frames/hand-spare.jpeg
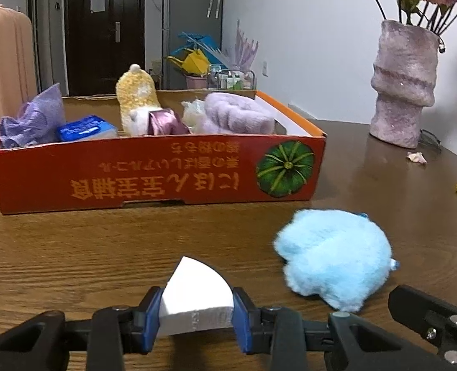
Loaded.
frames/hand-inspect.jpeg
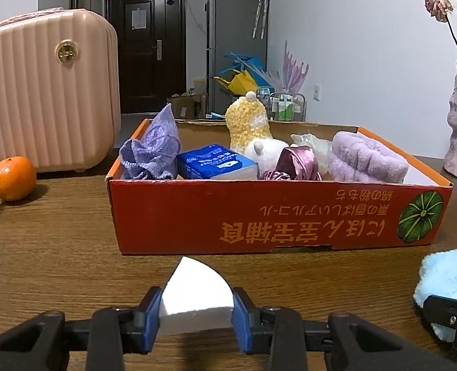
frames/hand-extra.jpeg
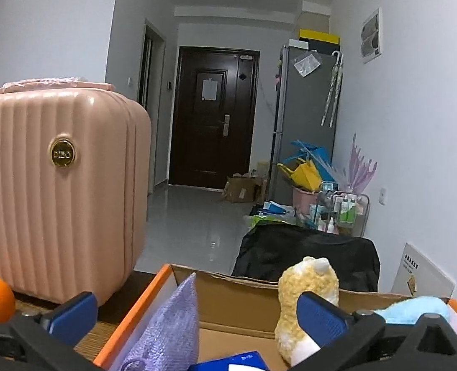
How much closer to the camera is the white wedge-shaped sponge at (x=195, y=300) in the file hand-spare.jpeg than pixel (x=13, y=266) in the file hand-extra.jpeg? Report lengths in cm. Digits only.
14.3
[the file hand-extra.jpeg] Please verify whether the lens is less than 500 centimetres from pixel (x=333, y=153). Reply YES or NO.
YES
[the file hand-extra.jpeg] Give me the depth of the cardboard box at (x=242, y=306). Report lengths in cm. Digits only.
30.6
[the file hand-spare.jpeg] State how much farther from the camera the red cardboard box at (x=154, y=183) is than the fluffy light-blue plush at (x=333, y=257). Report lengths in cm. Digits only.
8.3
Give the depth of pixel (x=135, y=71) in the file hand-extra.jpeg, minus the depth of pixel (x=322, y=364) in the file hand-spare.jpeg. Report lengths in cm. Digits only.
291.7
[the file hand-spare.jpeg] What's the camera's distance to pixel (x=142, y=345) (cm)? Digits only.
9.1
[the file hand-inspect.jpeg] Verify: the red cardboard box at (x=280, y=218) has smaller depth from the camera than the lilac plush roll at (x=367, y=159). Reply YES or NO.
YES
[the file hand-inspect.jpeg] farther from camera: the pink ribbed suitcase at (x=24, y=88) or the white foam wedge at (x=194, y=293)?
pink ribbed suitcase
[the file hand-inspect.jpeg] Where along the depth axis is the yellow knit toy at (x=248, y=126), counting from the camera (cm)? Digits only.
40.0
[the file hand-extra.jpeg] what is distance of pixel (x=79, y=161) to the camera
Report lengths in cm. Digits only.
25.7
